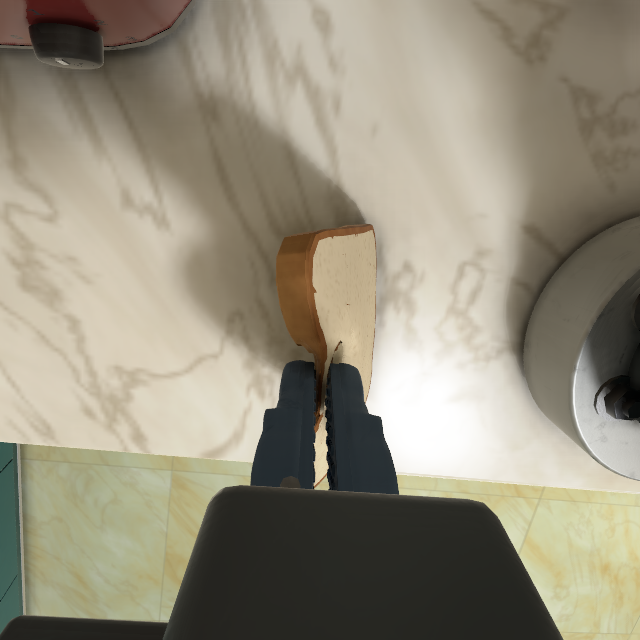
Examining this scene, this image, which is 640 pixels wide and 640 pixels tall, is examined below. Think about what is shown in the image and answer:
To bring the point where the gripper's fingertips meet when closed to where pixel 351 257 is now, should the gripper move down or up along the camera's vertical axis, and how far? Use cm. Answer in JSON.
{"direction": "up", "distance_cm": 4.8}

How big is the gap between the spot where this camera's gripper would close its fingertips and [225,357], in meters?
0.099

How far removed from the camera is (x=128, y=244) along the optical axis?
0.226 meters

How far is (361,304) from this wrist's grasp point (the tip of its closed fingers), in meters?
0.040

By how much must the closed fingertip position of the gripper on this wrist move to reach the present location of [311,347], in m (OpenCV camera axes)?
(-0.003, -0.014, -0.013)

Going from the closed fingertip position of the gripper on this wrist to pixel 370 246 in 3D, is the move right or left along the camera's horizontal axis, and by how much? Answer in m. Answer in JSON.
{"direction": "right", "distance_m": 0.024}

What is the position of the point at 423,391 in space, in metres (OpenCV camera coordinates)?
(0.063, 0.044, 0.270)

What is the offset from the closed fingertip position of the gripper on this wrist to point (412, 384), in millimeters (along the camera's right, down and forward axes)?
(56, 15, 100)

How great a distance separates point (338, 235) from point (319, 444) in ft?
0.260

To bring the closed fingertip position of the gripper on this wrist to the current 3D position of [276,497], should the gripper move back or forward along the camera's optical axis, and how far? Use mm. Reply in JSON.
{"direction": "back", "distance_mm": 121}

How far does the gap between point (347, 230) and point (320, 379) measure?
0.060 m

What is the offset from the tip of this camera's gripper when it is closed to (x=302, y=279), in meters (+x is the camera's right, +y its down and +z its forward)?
(-0.006, -0.037, -0.024)

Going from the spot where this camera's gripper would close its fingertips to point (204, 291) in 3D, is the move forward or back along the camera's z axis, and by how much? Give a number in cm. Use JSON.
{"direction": "forward", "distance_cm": 7.0}

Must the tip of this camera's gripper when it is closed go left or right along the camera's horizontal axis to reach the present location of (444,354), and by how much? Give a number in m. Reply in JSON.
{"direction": "right", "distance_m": 0.074}

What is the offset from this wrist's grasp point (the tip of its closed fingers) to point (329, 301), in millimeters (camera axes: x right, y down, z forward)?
(3, -30, -13)

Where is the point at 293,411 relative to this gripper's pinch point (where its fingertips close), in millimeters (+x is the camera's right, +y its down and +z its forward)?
(-8, 2, -41)

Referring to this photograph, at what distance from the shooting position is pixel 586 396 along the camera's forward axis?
228 millimetres

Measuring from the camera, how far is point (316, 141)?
0.219 m

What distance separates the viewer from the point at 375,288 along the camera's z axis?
23.4 centimetres

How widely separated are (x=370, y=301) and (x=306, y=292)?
0.257 feet
